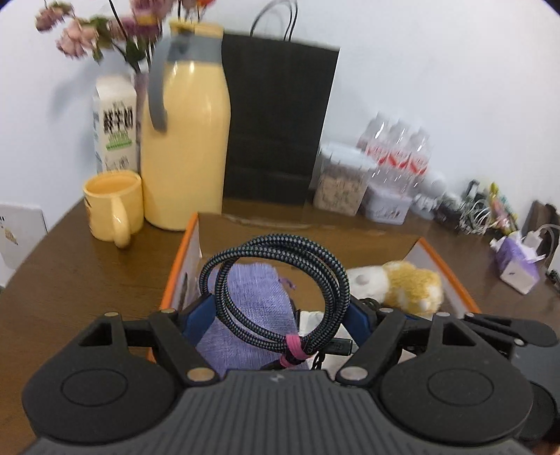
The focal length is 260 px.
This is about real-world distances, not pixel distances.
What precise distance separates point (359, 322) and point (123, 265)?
0.309 meters

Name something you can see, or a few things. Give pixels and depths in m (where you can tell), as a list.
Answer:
- white-and-tan plush toy (403, 283): 0.282 m
- milk carton (115, 122): 0.360 m
- orange-rimmed cardboard box (448, 269)
- pink tie (294, 346)
- coiled braided cable (276, 280)
- tall yellow thermos jug (185, 140): 0.324 m

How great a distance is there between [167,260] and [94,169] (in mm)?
462

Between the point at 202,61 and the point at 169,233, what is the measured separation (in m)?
0.259

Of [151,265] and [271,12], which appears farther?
[271,12]

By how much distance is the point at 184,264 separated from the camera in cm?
24.2

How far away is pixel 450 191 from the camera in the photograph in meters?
0.684

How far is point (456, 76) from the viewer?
490mm

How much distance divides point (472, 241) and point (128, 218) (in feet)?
2.614

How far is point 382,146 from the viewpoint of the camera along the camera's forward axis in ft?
1.852

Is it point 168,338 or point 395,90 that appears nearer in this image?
point 168,338

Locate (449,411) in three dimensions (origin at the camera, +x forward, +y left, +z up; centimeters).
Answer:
(3.8, -3.8, -3.9)

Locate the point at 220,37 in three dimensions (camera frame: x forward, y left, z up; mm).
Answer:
(294, 84, 283)

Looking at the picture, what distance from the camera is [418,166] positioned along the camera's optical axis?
57.8 centimetres

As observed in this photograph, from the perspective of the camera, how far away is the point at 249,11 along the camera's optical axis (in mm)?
407

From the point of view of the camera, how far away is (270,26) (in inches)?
16.91

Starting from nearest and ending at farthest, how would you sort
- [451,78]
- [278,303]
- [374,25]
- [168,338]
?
[168,338], [278,303], [374,25], [451,78]

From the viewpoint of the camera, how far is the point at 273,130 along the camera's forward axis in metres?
0.465
